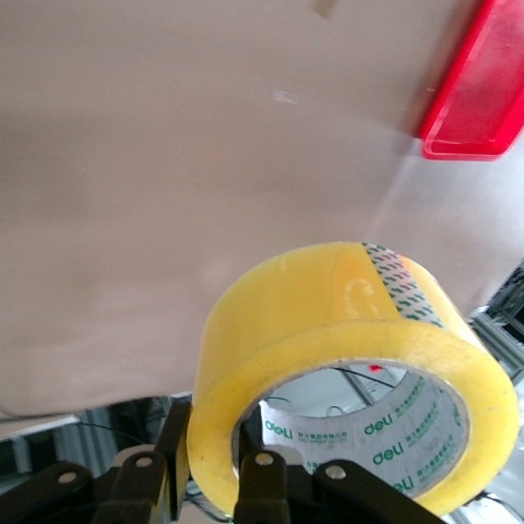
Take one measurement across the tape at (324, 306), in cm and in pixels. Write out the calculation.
Real size ≈ 9.9 cm
Edge pixels: (196, 376), (508, 380)
Size in the image = √((508 - 196)² + (380 - 376)²) = 312 px
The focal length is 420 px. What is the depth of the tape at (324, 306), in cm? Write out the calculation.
Depth = focal length · real size / size in the image = 420 · 9.9 / 312 = 13.3 cm
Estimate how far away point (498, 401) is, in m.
0.131
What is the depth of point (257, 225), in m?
0.692
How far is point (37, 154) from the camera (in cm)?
46.1
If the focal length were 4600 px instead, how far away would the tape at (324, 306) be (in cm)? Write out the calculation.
Depth = focal length · real size / size in the image = 4600 · 9.9 / 312 = 146.0 cm
